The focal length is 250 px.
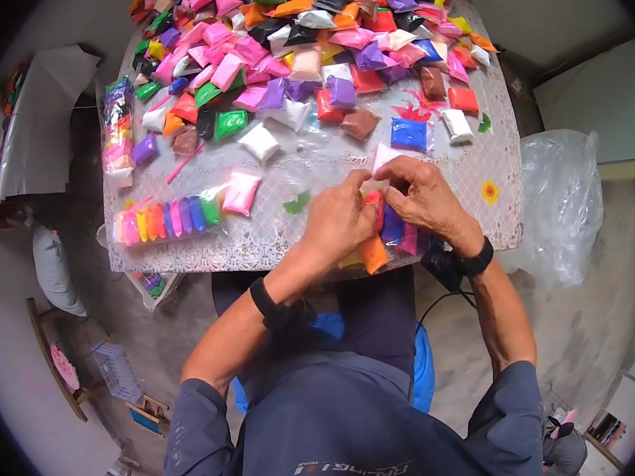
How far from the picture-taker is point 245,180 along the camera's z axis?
367mm

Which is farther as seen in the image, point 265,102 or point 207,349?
point 265,102

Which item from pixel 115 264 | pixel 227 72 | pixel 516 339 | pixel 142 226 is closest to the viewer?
pixel 516 339

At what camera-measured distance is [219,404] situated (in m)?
0.225

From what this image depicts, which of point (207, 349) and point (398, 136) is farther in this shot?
point (398, 136)

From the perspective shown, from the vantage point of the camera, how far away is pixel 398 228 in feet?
1.207

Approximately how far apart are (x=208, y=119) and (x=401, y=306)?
0.497 meters

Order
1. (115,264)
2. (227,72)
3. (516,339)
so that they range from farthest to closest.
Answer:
(115,264), (227,72), (516,339)

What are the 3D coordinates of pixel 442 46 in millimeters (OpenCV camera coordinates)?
(230, -365, 311)

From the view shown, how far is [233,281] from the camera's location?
50.0cm

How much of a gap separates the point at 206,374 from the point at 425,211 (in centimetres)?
33.1

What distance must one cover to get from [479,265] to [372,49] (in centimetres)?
35.4

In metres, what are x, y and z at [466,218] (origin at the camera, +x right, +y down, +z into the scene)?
(0.178, -0.023, 0.255)

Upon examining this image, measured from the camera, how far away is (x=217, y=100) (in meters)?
0.352

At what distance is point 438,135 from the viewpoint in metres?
0.365

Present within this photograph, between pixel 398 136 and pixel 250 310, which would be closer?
pixel 250 310

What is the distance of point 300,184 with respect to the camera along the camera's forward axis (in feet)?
1.252

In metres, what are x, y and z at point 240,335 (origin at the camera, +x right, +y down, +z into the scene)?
(-0.090, 0.112, 0.259)

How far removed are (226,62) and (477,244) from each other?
0.450m

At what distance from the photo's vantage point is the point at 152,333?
1.038 meters

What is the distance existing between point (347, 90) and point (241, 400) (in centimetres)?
76.2

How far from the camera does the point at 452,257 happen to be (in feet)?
0.919

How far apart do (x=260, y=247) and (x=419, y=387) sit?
526 mm
